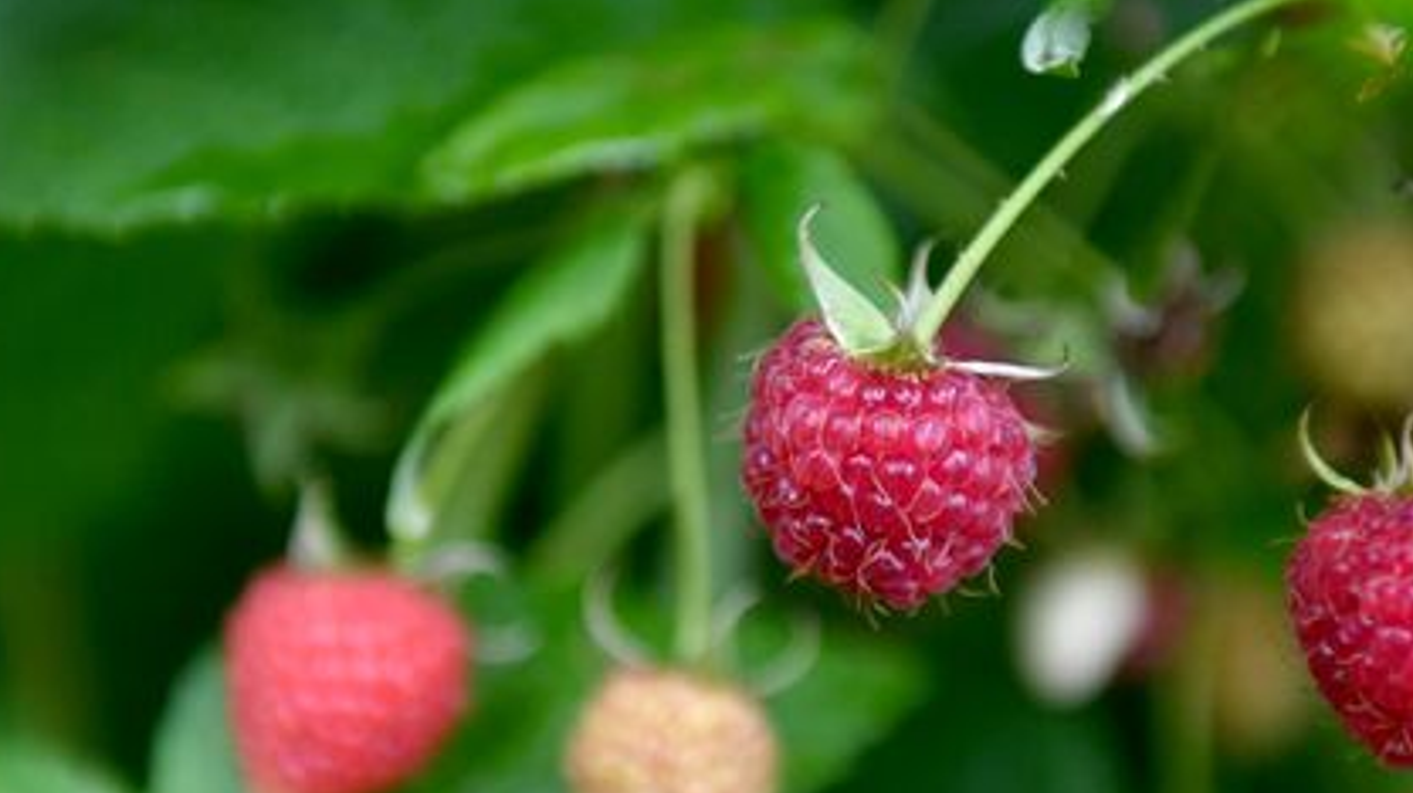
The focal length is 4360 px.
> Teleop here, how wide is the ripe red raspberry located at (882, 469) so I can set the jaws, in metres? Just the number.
0.018
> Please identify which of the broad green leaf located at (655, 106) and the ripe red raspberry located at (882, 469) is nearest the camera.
ripe red raspberry
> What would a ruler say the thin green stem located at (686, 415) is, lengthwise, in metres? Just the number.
0.036
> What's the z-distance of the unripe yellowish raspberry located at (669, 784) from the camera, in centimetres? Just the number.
31.4
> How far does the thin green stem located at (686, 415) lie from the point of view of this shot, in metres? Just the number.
0.325
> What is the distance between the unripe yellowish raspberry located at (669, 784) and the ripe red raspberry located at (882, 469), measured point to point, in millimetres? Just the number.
50
